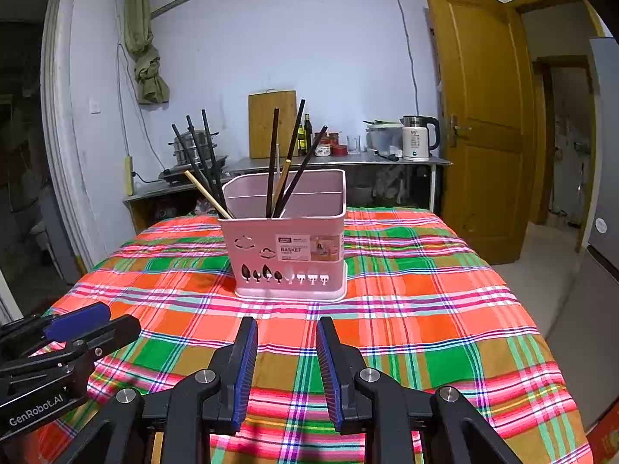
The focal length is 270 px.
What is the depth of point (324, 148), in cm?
145.4
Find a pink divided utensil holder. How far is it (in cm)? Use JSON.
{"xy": [290, 256], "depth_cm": 30.1}
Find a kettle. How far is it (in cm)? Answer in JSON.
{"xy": [414, 133], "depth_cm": 109.3}
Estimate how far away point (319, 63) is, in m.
1.33
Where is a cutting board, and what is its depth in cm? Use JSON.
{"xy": [261, 104], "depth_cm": 146.6}
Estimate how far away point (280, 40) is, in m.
1.27
